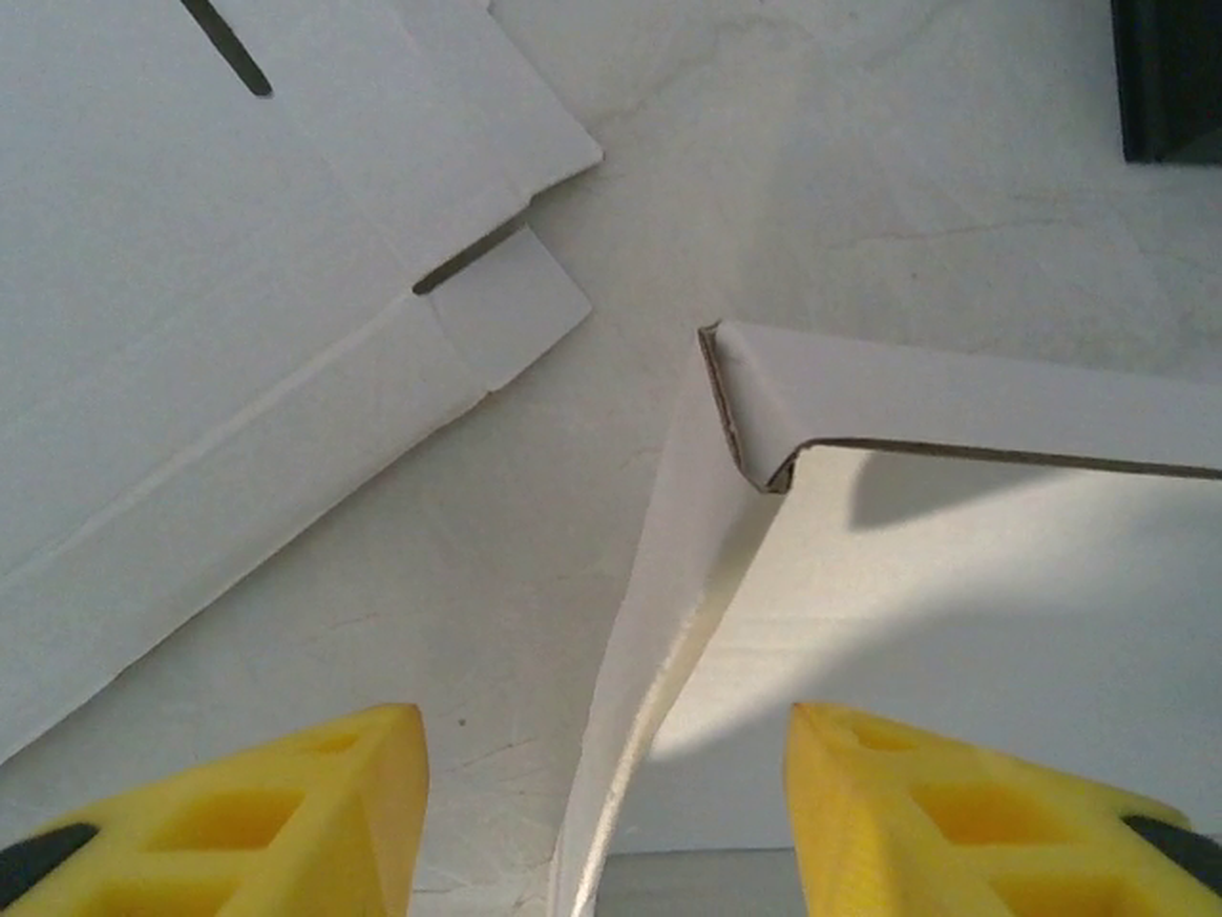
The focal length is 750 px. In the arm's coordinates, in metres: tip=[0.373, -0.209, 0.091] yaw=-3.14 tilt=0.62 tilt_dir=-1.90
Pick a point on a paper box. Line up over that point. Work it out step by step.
Paper box: pixel (222, 352)
Where the gripper would land: (530, 664)
Error right in the image ≈ -0.060 m
Error up in the image ≈ 0.060 m
Image right, in the arm's axes = (cos(yaw), sin(yaw)) = (cos(-3.14), sin(-3.14)) = (-1.000, -0.002)
Image up, in the arm's axes = (-sin(yaw), cos(yaw)) = (0.002, -1.000)
Move = error right × image right + error up × image up = -0.060 × (-1.000, -0.002) + 0.060 × (0.002, -1.000) = (0.060, -0.060) m
Target = tip + move = (0.373, -0.209) + (0.060, -0.060) = (0.433, -0.269) m
Length of the move = √(0.060² + (-0.060)²) = 0.085 m
Lined up before the move (within 0.02 m)? 0.085 ≥ 0.02, so no
